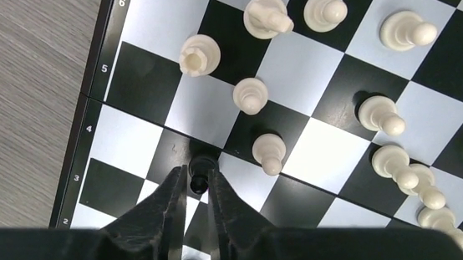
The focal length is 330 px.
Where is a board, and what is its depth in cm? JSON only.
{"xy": [145, 117], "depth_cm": 16.3}
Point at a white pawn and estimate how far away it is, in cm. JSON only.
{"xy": [405, 31], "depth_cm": 12.4}
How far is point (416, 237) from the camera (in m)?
0.034
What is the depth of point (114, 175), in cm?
17.7
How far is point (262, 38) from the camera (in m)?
0.143
